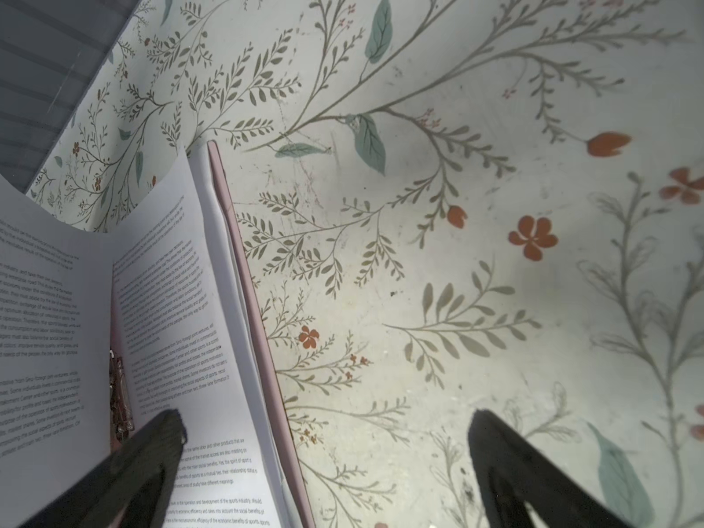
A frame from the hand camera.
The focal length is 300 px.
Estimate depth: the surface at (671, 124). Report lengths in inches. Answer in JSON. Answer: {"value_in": 4.4}
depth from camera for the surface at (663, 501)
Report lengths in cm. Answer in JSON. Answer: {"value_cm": 11.7}
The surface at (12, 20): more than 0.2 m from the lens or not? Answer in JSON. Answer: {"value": true}
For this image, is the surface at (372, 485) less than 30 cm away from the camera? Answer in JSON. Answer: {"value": true}
